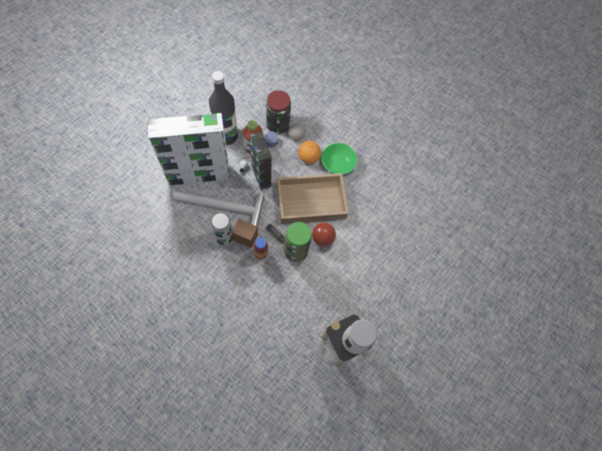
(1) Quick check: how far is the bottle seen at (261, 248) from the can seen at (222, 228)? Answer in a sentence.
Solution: The straight-line distance between the bottle seen at (261, 248) and the can seen at (222, 228) is 0.4 feet.
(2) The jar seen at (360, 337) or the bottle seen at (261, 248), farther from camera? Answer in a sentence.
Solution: Between the jar seen at (360, 337) and the bottle seen at (261, 248), the greater distance from the camera belongs to the bottle.
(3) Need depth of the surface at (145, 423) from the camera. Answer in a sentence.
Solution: From the lens, the surface at (145, 423) is about 4.2 feet away.
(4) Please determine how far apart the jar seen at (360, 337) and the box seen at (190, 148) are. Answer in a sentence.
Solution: The segment joining the jar seen at (360, 337) and the box seen at (190, 148) has a length of 2.2 feet.
